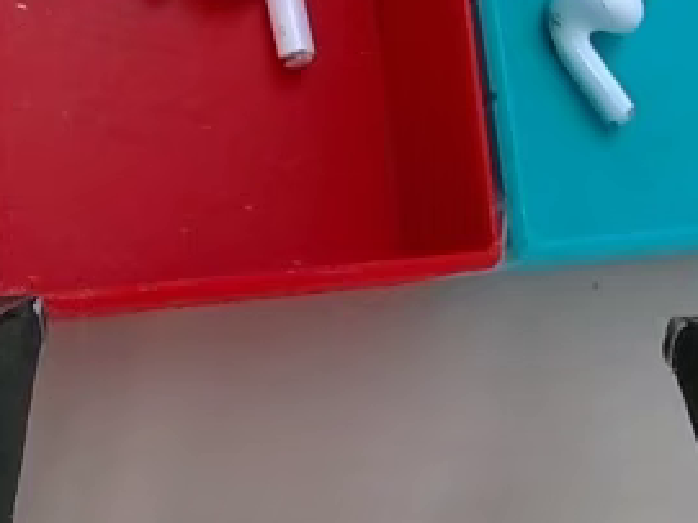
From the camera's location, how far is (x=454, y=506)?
0.173m

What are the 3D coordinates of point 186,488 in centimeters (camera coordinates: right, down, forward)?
(-2.6, 3.6, 15.8)

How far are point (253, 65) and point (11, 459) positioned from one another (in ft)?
0.311

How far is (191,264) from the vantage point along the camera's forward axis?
0.161 metres

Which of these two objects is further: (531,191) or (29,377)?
(531,191)

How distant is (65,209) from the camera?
154 mm

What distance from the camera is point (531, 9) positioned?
191 millimetres

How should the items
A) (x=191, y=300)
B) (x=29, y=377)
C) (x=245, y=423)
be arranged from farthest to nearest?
(x=245, y=423), (x=191, y=300), (x=29, y=377)

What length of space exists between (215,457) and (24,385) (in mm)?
68

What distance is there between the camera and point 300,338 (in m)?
0.170

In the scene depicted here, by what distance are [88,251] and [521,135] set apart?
81 mm

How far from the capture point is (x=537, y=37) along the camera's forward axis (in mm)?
190

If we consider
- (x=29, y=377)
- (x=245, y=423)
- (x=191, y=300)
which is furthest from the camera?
(x=245, y=423)

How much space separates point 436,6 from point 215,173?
1.73 inches

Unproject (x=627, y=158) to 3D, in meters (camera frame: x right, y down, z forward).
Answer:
(0.051, -0.019, 0.192)

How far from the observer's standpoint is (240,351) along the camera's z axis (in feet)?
0.545

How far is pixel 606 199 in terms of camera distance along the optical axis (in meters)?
0.189

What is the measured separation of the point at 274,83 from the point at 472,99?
35 millimetres

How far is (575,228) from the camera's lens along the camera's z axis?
185 millimetres

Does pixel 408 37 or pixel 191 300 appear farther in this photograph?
pixel 408 37

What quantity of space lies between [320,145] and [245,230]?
20 mm

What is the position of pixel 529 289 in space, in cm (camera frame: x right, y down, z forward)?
(3.2, 0.5, 18.6)

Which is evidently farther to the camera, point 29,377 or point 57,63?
point 57,63
